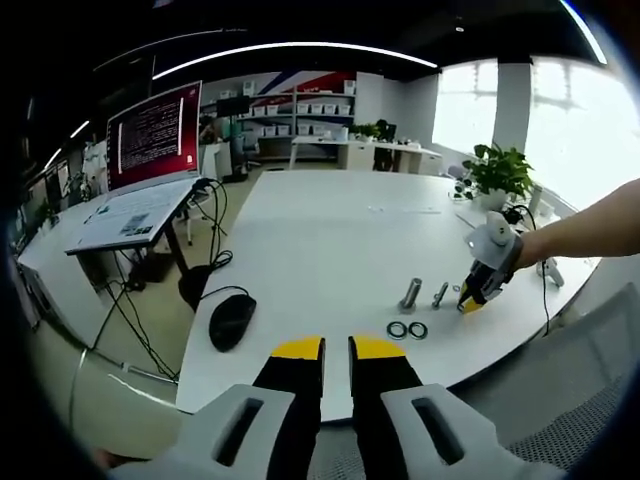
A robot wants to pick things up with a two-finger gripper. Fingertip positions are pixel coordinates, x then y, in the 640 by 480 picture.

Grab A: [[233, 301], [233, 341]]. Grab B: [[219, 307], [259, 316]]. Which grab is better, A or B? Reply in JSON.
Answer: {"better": "B", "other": "slips"}

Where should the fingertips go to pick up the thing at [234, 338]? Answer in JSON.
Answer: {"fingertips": [[205, 335], [252, 335]]}

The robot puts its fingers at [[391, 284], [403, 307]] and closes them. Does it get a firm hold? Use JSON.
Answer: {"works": false, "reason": "misses"}

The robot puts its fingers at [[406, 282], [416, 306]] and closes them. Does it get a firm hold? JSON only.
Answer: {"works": true}

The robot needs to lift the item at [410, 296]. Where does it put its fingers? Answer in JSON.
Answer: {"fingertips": [[402, 289], [422, 298]]}

